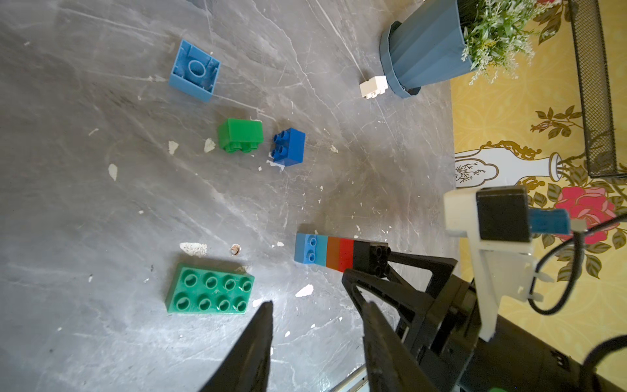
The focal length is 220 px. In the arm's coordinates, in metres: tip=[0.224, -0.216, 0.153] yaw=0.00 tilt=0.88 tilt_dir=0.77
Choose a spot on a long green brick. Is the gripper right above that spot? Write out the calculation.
Long green brick: at (210, 288)
Where the gripper would land: (212, 261)
Offset right in the image: about -0.008 m
Offset up in the image: about -0.016 m
Image right, in the arm's axes = (cos(yaw), sin(yaw)) = (cos(0.00), sin(0.00)) = (1.000, 0.000)
Image up, in the arm's axes = (-sin(yaw), cos(yaw)) = (0.000, 1.000)
Move = offset right * image right + offset up * image up = -0.008 * (1.000, 0.000) + (-0.016) * (0.000, 1.000) = (-0.008, -0.016) m
New position = tip + move = (0.224, -0.216) + (-0.008, -0.016) = (0.216, -0.232) m
Distance to move = sqrt((-0.008)^2 + (-0.016)^2) = 0.018 m
Lined up (within 0.02 m)? 0.018 < 0.02, so yes
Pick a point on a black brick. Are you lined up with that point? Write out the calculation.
Black brick: at (361, 252)
Where the gripper would land: (212, 261)
Offset right in the image: about 0.111 m
Offset up in the image: about 0.006 m
Image right, in the arm's axes = (cos(yaw), sin(yaw)) = (cos(0.00), sin(0.00)) = (1.000, 0.000)
Image up, in the arm's axes = (-sin(yaw), cos(yaw)) = (0.000, 1.000)
Move = offset right * image right + offset up * image up = 0.111 * (1.000, 0.000) + 0.006 * (0.000, 1.000) = (0.111, 0.006) m
New position = tip + move = (0.224, -0.216) + (0.111, 0.006) = (0.335, -0.210) m
Distance to move = sqrt(0.111^2 + 0.006^2) = 0.111 m
Lined up (within 0.02 m)? 0.111 >= 0.02, so no
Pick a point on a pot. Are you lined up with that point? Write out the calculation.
Pot: at (424, 44)
Where the gripper would land: (212, 261)
Offset right in the image: about 0.287 m
Offset up in the image: about 0.298 m
Image right, in the arm's axes = (cos(yaw), sin(yaw)) = (cos(0.00), sin(0.00)) = (1.000, 0.000)
Image up, in the arm's axes = (-sin(yaw), cos(yaw)) = (0.000, 1.000)
Move = offset right * image right + offset up * image up = 0.287 * (1.000, 0.000) + 0.298 * (0.000, 1.000) = (0.287, 0.298) m
New position = tip + move = (0.224, -0.216) + (0.287, 0.298) = (0.511, 0.082) m
Distance to move = sqrt(0.287^2 + 0.298^2) = 0.414 m
Lined up (within 0.02 m)? 0.414 >= 0.02, so no
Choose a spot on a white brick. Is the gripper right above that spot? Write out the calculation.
White brick: at (373, 87)
Where the gripper would land: (212, 261)
Offset right in the image: about 0.222 m
Offset up in the image: about 0.229 m
Image right, in the arm's axes = (cos(yaw), sin(yaw)) = (cos(0.00), sin(0.00)) = (1.000, 0.000)
Image up, in the arm's axes = (-sin(yaw), cos(yaw)) = (0.000, 1.000)
Move = offset right * image right + offset up * image up = 0.222 * (1.000, 0.000) + 0.229 * (0.000, 1.000) = (0.222, 0.229) m
New position = tip + move = (0.224, -0.216) + (0.222, 0.229) = (0.446, 0.013) m
Distance to move = sqrt(0.222^2 + 0.229^2) = 0.319 m
Lined up (within 0.02 m)? 0.319 >= 0.02, so no
